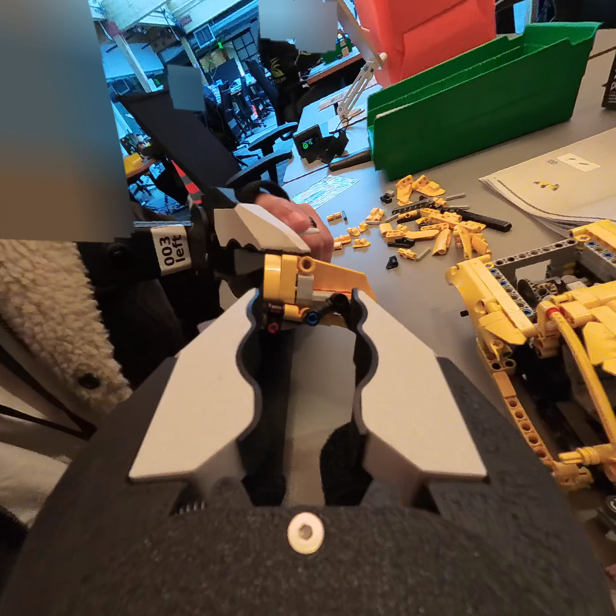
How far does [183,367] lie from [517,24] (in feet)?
14.367

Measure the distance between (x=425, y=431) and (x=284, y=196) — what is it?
0.195 m

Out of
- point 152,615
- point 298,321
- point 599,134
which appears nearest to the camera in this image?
point 152,615

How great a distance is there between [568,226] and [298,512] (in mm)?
348

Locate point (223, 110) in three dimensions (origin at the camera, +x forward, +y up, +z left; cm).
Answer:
(402.7, 249.5, 106.6)

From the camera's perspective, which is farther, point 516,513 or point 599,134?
point 599,134

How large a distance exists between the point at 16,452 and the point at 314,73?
123.62 inches

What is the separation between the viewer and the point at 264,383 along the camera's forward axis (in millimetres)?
269

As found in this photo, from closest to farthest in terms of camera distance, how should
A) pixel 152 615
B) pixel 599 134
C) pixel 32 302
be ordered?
pixel 152 615 → pixel 32 302 → pixel 599 134

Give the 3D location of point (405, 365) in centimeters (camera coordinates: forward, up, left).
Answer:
(8.8, -1.7, -2.9)

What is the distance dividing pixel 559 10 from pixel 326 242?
109.9 centimetres

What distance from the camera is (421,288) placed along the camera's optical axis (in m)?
0.309

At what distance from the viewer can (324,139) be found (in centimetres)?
79.0

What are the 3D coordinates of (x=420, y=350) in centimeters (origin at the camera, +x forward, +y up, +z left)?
(9.5, -1.4, -3.6)

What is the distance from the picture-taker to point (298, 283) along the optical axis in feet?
0.475

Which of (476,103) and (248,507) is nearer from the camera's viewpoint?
(248,507)

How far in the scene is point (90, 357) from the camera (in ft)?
0.708

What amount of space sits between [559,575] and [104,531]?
7.6 cm

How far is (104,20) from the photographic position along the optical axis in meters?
5.224

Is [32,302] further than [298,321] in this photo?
Yes

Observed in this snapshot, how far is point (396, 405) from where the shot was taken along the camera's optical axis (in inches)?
2.96

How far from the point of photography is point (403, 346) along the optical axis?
9.6 centimetres

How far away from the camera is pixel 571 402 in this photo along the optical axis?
6.82 inches
